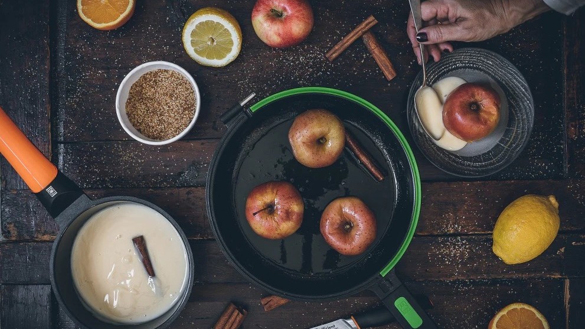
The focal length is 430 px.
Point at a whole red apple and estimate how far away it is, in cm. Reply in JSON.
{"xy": [471, 111], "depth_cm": 50.7}
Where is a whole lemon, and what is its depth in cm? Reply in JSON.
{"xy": [526, 228], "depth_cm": 52.2}
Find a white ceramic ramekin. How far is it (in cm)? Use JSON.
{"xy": [124, 98], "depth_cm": 55.6}
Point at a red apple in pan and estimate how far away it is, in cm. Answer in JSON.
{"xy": [274, 209], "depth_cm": 52.3}
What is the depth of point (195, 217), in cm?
57.6
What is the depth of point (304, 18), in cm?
53.7
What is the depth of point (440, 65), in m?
0.561
